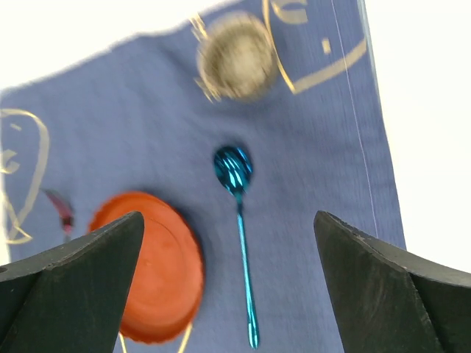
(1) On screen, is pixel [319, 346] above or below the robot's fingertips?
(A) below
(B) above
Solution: A
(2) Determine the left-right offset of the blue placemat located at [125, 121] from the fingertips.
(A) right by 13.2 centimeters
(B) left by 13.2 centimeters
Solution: B
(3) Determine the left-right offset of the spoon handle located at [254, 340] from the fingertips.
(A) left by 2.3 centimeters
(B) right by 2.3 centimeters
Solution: B
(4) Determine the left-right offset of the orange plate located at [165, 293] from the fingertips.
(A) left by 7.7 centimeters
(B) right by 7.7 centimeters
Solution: A
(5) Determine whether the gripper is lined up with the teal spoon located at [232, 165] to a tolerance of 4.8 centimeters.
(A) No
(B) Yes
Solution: A
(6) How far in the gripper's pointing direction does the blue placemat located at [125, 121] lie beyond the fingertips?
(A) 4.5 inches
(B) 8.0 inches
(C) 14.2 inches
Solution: B
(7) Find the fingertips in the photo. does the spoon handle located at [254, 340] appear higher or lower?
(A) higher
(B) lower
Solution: B
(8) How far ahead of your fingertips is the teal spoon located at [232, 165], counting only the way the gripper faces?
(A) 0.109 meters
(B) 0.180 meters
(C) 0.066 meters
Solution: A
